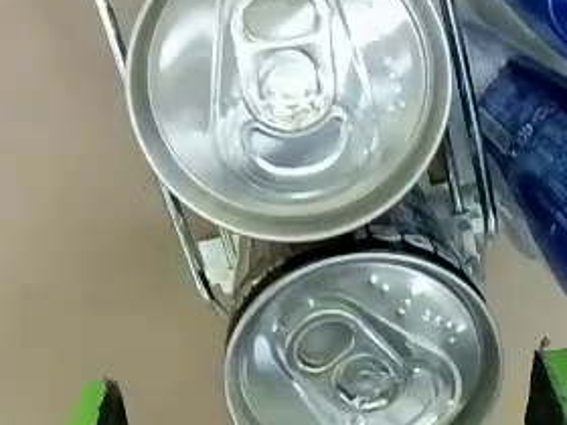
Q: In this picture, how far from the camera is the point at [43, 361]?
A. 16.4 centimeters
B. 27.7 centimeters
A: B.
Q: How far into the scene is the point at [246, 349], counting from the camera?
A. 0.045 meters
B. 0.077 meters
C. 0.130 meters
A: C.
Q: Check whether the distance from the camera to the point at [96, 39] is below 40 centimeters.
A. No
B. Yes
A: B.
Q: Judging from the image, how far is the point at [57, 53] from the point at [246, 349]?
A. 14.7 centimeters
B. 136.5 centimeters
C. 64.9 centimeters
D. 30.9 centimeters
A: A.
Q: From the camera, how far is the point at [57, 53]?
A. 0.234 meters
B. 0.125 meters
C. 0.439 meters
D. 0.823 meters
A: A.
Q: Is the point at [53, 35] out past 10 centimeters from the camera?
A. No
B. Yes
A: B.
